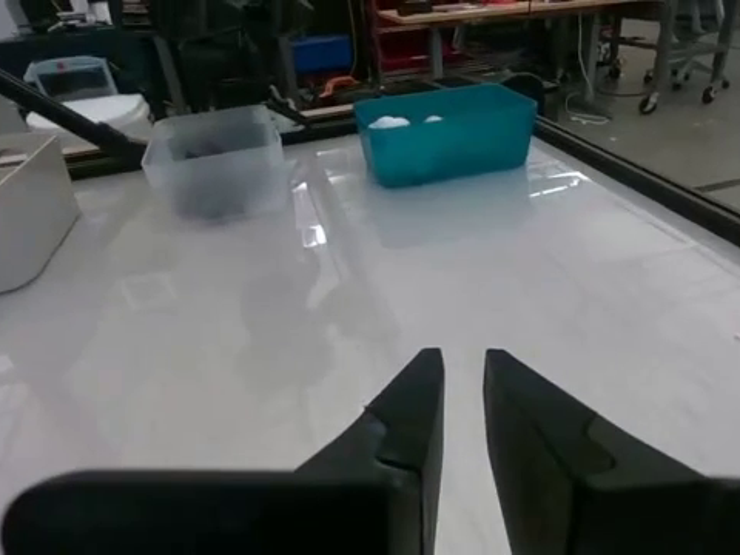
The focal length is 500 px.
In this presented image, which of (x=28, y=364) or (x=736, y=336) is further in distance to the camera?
(x=28, y=364)

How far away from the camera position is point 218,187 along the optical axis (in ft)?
1.61

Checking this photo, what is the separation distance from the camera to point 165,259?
451 mm

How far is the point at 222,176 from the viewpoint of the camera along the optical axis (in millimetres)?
486

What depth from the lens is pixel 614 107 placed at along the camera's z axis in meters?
3.56

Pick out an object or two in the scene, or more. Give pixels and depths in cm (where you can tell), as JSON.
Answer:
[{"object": "clear bin", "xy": [218, 170]}, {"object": "teal bin", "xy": [441, 147], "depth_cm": 50.7}]

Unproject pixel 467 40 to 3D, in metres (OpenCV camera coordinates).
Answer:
(0.703, -1.688, 3.507)

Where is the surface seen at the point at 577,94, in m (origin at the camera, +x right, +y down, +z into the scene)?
(1.595, -1.405, 3.693)

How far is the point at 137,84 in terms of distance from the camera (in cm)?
223.0

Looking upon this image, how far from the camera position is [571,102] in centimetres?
360.5

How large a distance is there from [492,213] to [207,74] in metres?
0.40

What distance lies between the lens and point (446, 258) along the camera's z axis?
1.309 feet

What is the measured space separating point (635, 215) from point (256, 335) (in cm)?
33.8

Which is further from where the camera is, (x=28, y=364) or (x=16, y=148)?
(x=16, y=148)

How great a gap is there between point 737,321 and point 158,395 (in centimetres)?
35.8

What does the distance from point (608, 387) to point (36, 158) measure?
0.50 m

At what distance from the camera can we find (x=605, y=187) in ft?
1.57

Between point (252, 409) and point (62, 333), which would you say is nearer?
point (252, 409)
